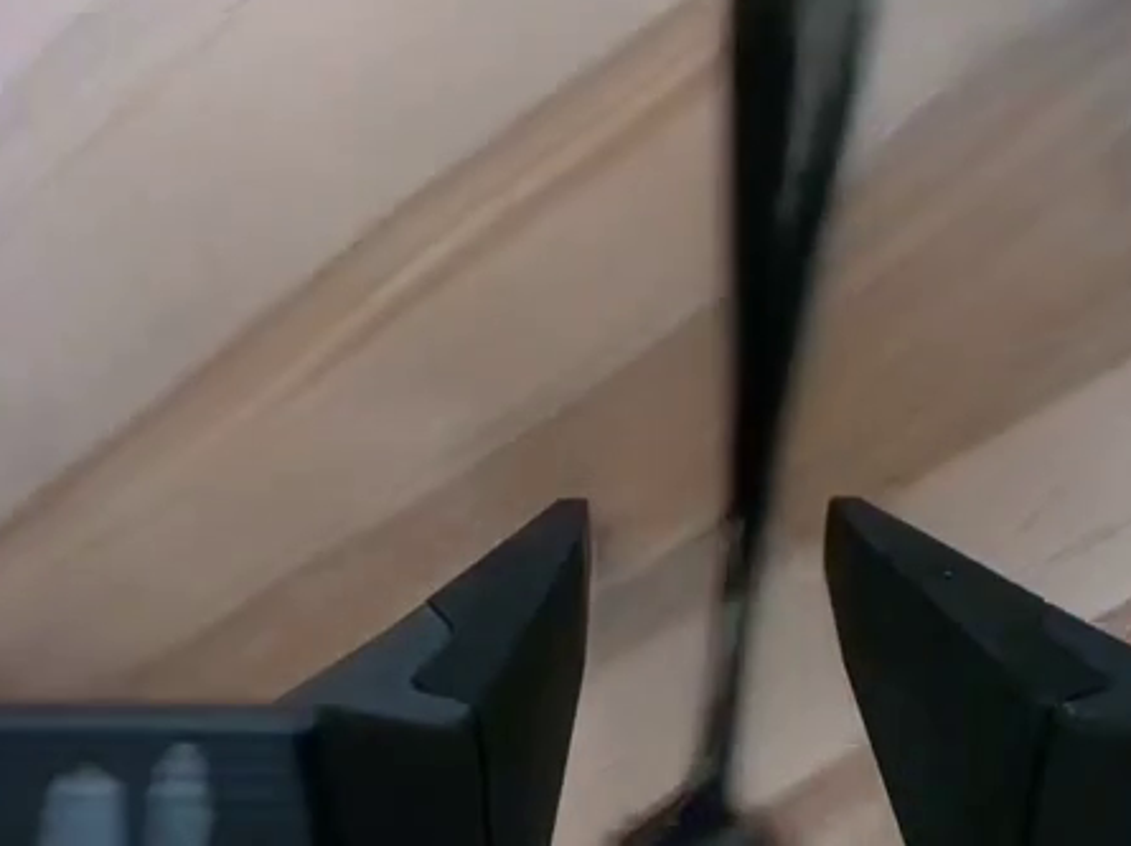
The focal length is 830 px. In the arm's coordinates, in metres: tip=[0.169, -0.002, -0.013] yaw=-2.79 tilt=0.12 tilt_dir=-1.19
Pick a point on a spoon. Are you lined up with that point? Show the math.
Spoon: at (771, 262)
Spot straight below the gripper: (716, 523)
Gap right in the image ≈ 0.006 m
Gap up in the image ≈ 0.036 m
Image right, in the arm's axes = (cos(yaw), sin(yaw)) = (cos(-2.79), sin(-2.79)) = (-0.939, -0.344)
Image up, in the arm's axes = (-sin(yaw), cos(yaw)) = (0.344, -0.939)
Move = gap right × image right + gap up × image up = 0.006 × (-0.939, -0.344) + 0.036 × (0.344, -0.939) = (0.007, -0.036) m
Target = tip + move = (0.169, -0.002) + (0.007, -0.036) = (0.176, -0.038) m
Length of the move = √(0.007² + (-0.036)²) = 0.037 m
Lined up (within 0.02 m)? 0.037 ≥ 0.02, so no
